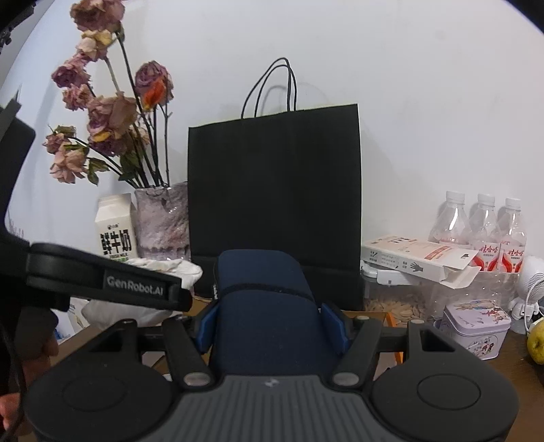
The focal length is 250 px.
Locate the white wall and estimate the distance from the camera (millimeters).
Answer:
(425,102), 303 millimeters

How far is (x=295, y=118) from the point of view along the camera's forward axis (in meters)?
0.280

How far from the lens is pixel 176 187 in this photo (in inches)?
14.60

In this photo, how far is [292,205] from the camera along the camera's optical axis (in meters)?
0.308

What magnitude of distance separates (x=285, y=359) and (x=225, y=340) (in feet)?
0.087

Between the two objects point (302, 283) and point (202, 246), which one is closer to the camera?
point (302, 283)

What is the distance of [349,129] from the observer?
0.252m

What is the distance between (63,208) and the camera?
0.691 metres

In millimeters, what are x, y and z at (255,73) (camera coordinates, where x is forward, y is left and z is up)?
(379, 31, 309)

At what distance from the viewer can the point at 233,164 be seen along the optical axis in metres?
0.326

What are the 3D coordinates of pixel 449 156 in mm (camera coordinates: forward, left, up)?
(315, -283, 141)

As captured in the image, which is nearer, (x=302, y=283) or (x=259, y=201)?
(x=302, y=283)

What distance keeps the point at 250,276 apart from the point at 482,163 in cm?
41.8

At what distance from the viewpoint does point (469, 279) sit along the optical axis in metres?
0.222

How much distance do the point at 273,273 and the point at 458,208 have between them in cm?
33.2

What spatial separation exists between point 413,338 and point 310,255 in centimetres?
24.4

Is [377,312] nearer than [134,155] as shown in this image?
Yes

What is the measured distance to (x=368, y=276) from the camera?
30.1cm
